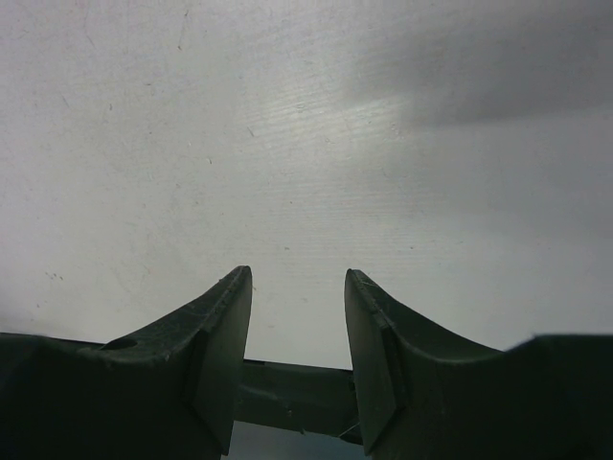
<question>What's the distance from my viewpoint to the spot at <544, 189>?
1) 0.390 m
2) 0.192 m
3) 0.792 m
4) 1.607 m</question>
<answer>2</answer>
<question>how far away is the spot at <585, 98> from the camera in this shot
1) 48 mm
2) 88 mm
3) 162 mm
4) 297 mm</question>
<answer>3</answer>
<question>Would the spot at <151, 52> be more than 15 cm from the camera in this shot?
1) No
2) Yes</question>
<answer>2</answer>
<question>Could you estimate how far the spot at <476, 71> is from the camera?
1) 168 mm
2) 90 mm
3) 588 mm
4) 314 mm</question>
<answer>1</answer>
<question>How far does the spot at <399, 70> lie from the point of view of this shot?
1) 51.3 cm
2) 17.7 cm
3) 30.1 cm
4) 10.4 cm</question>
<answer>2</answer>
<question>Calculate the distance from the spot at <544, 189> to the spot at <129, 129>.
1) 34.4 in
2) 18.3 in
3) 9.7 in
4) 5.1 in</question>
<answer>3</answer>
